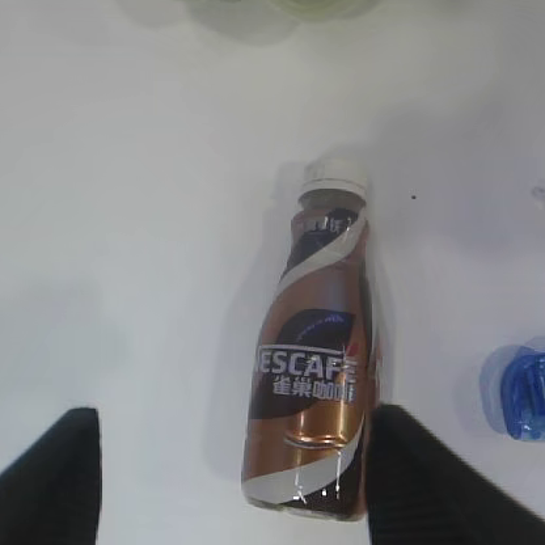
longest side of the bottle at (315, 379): 16.2 centimetres
